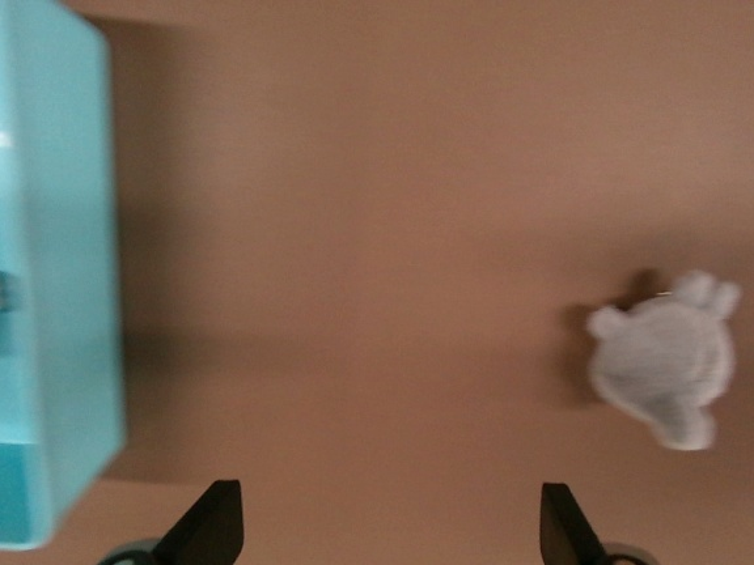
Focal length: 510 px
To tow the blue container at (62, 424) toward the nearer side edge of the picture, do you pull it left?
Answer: yes
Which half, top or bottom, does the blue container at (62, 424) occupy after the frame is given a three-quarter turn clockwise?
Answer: bottom
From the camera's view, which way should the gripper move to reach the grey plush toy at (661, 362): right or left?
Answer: right
